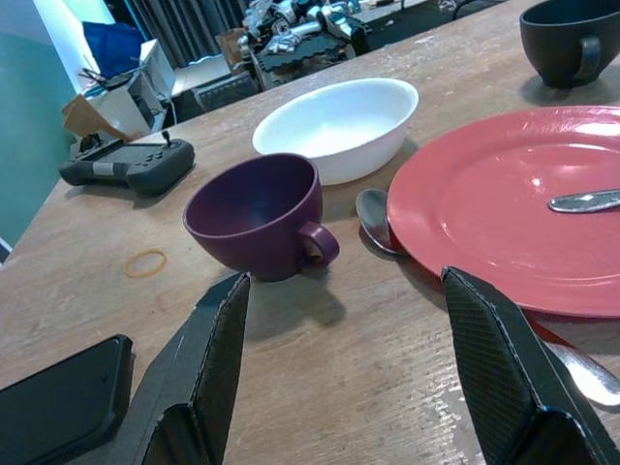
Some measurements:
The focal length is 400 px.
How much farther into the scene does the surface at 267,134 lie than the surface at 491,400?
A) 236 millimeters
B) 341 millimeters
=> B)
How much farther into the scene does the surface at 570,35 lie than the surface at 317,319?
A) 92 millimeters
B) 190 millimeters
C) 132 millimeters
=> A)
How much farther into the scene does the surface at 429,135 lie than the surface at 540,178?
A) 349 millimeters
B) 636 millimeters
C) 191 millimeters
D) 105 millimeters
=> D)
